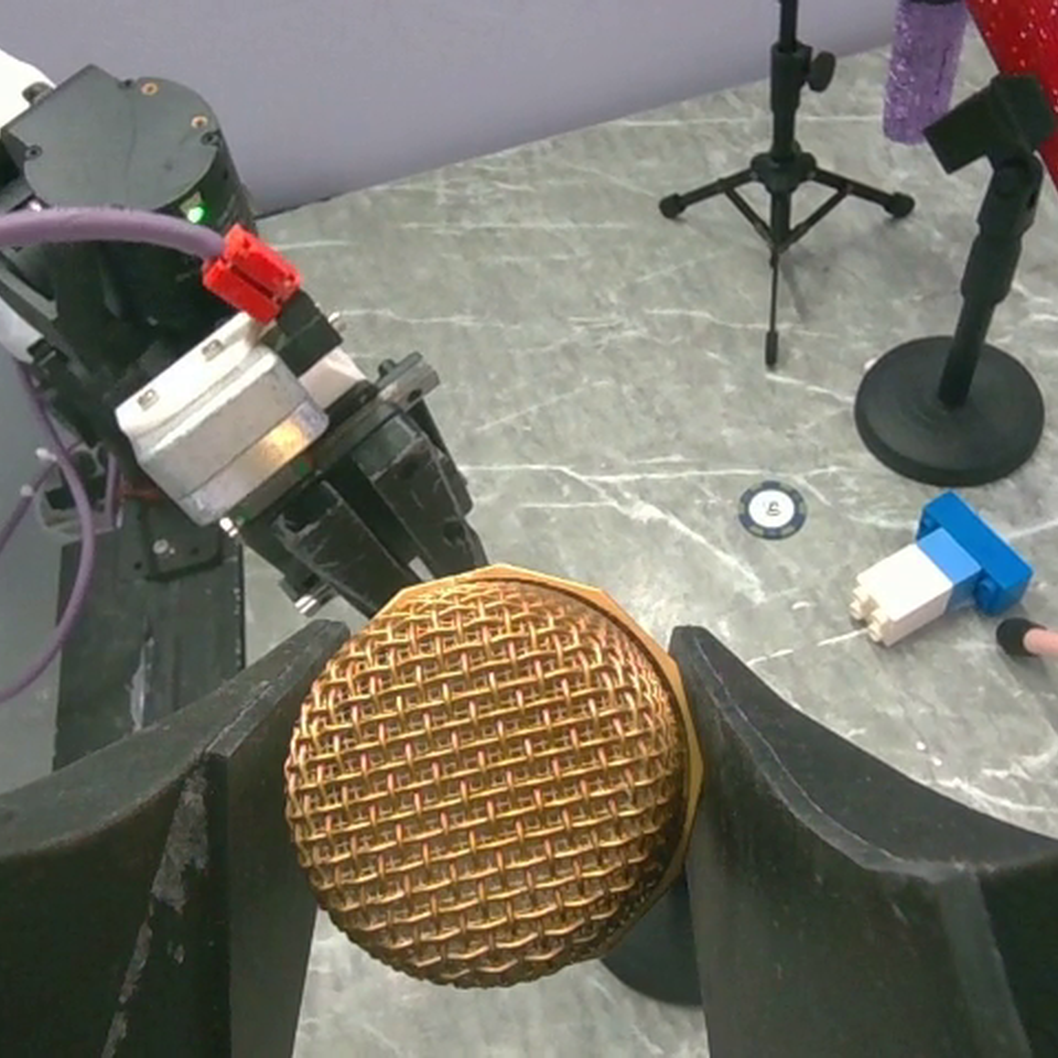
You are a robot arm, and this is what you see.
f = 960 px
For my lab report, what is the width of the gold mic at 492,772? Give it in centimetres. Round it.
5 centimeters
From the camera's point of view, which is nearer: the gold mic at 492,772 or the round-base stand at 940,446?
The gold mic
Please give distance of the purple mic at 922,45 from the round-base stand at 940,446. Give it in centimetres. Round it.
23 centimeters
